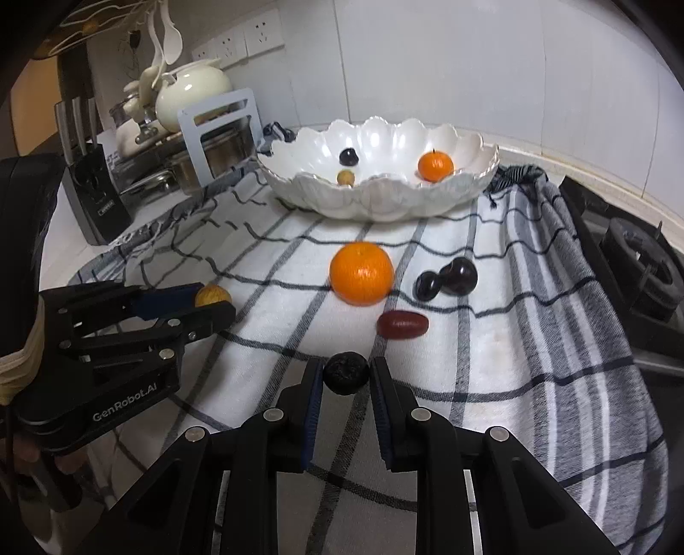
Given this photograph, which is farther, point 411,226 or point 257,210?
point 257,210

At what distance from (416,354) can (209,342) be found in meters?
0.147

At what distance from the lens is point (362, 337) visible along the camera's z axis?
0.553 feet

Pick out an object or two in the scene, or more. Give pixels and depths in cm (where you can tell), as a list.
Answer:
- small wrinkled black fruit [345, 372]: 11.4 cm
- knife block [92, 192]

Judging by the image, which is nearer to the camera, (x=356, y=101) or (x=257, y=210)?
(x=257, y=210)

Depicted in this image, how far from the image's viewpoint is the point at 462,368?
14.1cm

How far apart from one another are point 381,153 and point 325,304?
0.293 meters

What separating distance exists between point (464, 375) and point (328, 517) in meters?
0.109

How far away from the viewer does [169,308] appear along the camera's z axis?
14.6 centimetres

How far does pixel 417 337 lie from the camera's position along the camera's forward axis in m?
0.161

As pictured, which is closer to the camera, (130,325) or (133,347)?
(133,347)

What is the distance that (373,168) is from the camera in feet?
1.150

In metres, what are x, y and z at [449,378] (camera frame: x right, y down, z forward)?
(0.060, 0.049, 0.139)

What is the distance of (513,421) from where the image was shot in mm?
112

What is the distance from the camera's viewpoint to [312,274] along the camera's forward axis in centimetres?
21.5

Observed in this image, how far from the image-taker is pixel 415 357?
15.3 cm

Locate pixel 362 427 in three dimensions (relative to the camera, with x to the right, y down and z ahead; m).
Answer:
(0.009, 0.072, 0.128)

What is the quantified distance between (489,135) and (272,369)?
44.8cm
